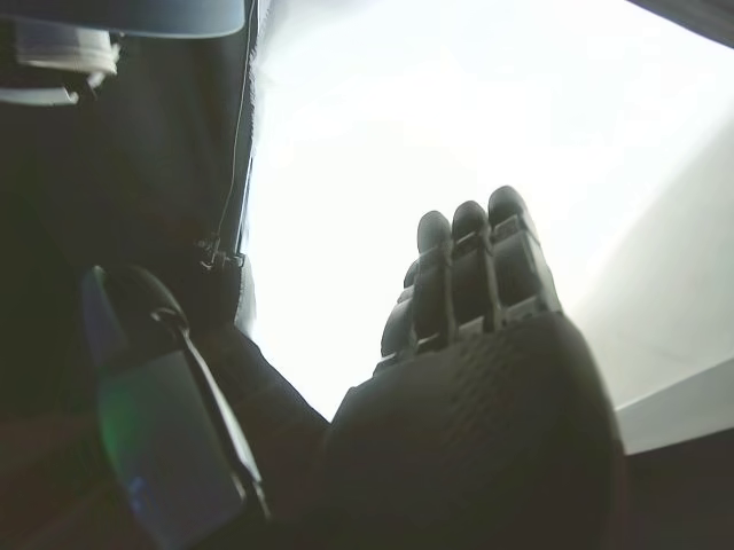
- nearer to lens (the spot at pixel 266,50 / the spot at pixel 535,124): The spot at pixel 535,124
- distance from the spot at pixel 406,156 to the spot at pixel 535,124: 11.7 cm
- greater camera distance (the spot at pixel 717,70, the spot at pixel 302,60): The spot at pixel 302,60
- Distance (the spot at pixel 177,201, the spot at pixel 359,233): 25.1 cm
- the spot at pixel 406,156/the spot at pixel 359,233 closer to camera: The spot at pixel 406,156
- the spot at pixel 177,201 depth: 45.6 cm
